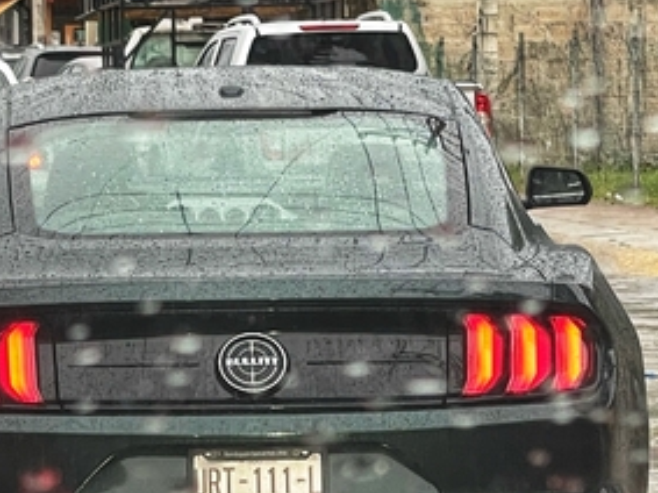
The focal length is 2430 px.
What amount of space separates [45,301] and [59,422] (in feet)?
0.90

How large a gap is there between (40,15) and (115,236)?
40.1m

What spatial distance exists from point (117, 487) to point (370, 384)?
613 mm

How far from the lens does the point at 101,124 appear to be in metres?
6.47

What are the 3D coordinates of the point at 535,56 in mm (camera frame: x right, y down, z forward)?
(2531, -2321, 29884)

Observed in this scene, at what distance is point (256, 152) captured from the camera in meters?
6.32

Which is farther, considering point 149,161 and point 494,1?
point 494,1

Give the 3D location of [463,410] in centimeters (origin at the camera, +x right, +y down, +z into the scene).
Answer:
(30, 37, 551)

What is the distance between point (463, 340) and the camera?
5.55 metres

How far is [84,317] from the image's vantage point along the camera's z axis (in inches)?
215

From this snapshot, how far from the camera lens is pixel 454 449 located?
547cm

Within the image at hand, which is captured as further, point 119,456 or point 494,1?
point 494,1

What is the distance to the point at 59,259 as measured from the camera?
570 centimetres

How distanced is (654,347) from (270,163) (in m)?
7.17

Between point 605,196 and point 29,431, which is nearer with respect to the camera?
point 29,431

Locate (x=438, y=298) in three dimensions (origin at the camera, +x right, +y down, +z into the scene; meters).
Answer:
(0.25, 0.12, 5.52)

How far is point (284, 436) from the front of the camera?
5409 millimetres

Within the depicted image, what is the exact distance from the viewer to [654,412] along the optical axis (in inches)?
419

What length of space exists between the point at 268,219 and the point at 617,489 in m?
1.09

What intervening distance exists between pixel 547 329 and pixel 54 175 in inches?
54.8

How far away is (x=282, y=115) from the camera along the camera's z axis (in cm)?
649
